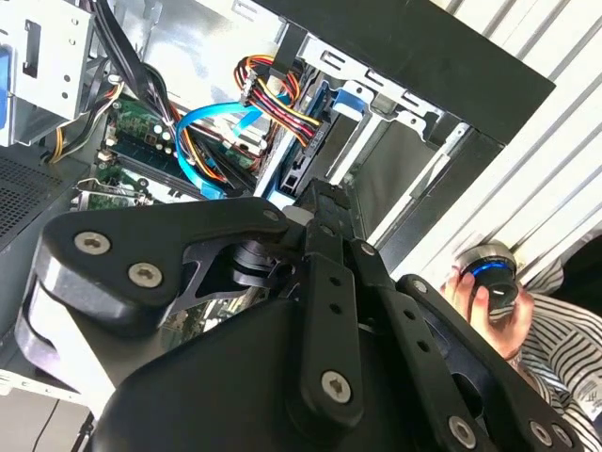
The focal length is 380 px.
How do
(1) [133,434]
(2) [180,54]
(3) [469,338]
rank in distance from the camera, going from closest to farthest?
(1) [133,434], (3) [469,338], (2) [180,54]

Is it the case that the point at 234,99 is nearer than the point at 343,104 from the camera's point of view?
No

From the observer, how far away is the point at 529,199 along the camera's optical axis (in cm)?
41.9

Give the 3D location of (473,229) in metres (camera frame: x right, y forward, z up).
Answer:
(0.209, 0.446, -0.006)

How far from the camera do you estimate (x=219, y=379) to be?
6.2 centimetres

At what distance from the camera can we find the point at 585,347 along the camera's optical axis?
639 millimetres

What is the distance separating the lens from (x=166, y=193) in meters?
0.409

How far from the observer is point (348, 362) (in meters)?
0.069

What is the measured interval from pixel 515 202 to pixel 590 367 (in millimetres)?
408

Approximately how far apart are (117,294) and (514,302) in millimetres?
494

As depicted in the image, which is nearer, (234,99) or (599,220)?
(234,99)

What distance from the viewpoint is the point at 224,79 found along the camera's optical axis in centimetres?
35.3

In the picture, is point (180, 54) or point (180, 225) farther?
point (180, 54)

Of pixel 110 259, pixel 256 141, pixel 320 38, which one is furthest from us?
pixel 256 141

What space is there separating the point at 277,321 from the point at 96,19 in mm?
219

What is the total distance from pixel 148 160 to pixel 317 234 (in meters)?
0.288

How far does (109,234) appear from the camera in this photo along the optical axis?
7.5cm

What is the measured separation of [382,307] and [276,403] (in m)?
0.044

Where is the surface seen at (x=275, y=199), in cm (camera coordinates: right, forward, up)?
(-1.6, 24.4, 1.6)

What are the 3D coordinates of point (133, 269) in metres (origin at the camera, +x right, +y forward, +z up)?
(-0.032, 0.071, -0.009)

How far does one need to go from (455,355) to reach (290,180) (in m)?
0.163

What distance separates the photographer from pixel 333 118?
0.215 m

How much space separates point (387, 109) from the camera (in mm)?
215
